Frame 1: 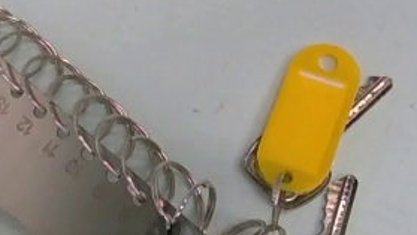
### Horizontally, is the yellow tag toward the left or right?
Right.

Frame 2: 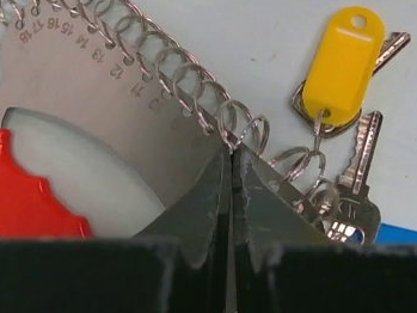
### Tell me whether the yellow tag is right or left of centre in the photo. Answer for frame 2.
Right.

